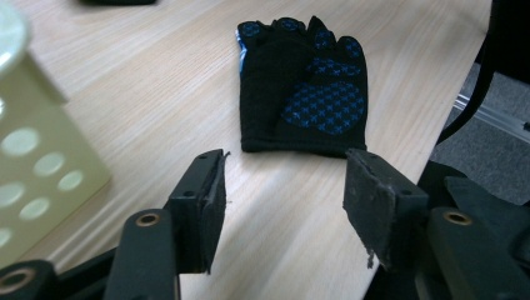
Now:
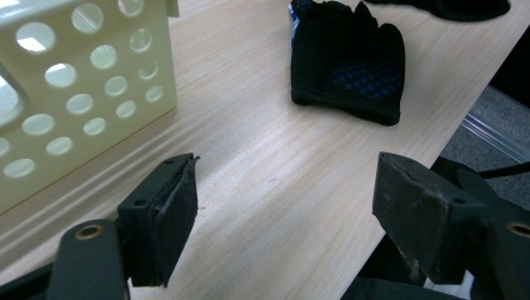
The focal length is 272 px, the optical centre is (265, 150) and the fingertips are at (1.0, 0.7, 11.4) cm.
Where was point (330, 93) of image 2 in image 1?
[284, 137]
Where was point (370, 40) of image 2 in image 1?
[327, 60]
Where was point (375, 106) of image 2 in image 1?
[337, 145]
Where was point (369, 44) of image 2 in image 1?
[326, 65]
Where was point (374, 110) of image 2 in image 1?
[336, 150]
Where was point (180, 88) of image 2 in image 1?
[115, 153]
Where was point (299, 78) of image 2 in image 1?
[247, 124]
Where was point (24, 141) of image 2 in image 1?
out of view
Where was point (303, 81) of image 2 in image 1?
[251, 129]
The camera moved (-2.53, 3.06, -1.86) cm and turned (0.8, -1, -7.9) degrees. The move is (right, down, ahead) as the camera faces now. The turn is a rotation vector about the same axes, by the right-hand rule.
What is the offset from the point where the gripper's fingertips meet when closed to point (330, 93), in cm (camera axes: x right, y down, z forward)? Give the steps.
In image 1: (284, 137)
Lens distortion: small
With the camera's turn undone = (284, 137) rotated by (-0.8, 1, 7.9) degrees = (290, 144)
Disparity in y = 144 - 93 = 51 px
Pixels from centre = 144 - 150 = -6 px
Depth = (focal length × move down - pixels from centre × move ahead) / disparity = (272 × 3.06 - (-6) × (-1.86)) / 51 = (832.32 - 11.16) / 51 = 821.16 / 51 = 16.1 cm
Right of the camera = (x - centre x) × depth / focal length = (330 - 265) × 16.1 / 272 = 3.8 cm
Down from the camera = (y - centre y) × depth / focal length = (93 - 150) × 16.1 / 272 = -3.4 cm
From the fingertips = (right, down, depth) - fingertips = (3.8, -3.4, 16.1) - (1.0, 0.7, 11.4) = (2.8, -4.1, 4.7) cm
If I closed now, would that point be between the fingertips? no
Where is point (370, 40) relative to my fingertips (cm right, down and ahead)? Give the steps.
In image 1: (327, 60)
Lens distortion: small
With the camera's turn undone = (327, 60) rotated by (-0.8, 1, 7.9) degrees = (343, 73)
Disparity in y = 73 - 40 = 33 px
Pixels from centre = 73 - 150 = -77 px
Depth = (focal length × move down - pixels from centre × move ahead) / disparity = (272 × 3.06 - (-77) × (-1.86)) / 33 = (832.32 - 143.22) / 33 = 689.1 / 33 = 20.9 cm
Right of the camera = (x - centre x) × depth / focal length = (370 - 265) × 20.9 / 272 = 8.1 cm
Down from the camera = (y - centre y) × depth / focal length = (40 - 150) × 20.9 / 272 = -8.5 cm
From the fingertips = (right, down, depth) - fingertips = (8.1, -8.5, 20.9) - (1.0, 0.7, 11.4) = (7.1, -9.2, 9.5) cm
If I closed now, would that point be between the fingertips? no
